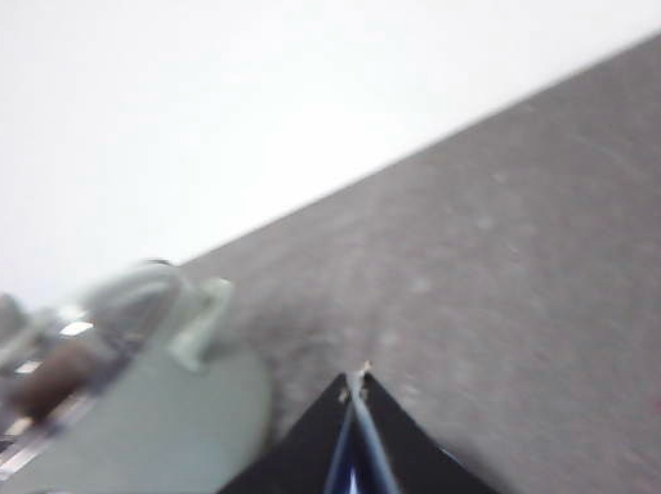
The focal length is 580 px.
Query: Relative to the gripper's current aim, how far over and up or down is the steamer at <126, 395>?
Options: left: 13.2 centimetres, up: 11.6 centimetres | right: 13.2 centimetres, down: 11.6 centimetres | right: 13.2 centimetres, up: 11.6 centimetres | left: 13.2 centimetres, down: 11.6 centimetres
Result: left: 13.2 centimetres, down: 11.6 centimetres
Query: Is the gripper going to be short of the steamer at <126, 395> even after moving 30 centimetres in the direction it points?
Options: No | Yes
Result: No
